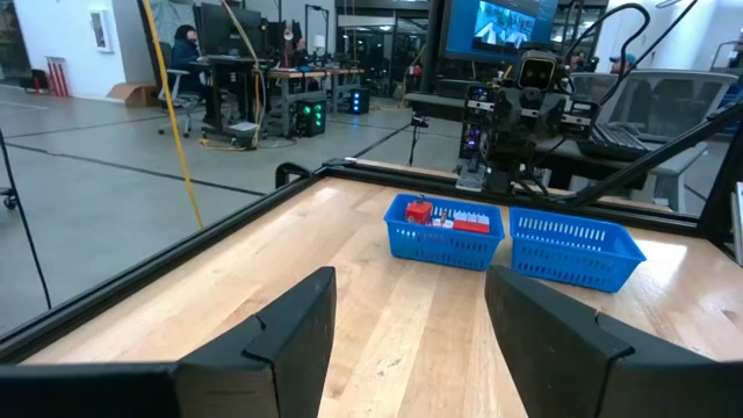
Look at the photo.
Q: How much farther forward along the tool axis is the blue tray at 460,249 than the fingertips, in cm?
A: 33.7 centimetres
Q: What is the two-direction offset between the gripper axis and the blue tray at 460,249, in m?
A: Right: 0.097 metres, down: 0.150 metres
